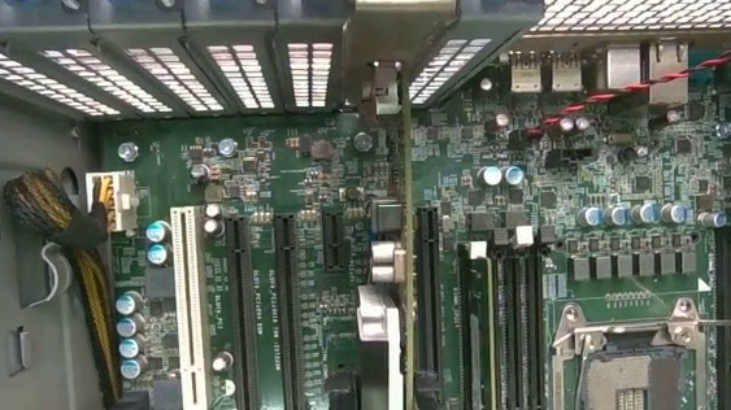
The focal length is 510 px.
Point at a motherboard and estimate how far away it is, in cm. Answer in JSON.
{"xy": [568, 236], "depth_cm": 23.5}
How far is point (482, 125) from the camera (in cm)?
23.0
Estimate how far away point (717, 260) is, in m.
0.240
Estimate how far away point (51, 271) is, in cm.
17.3
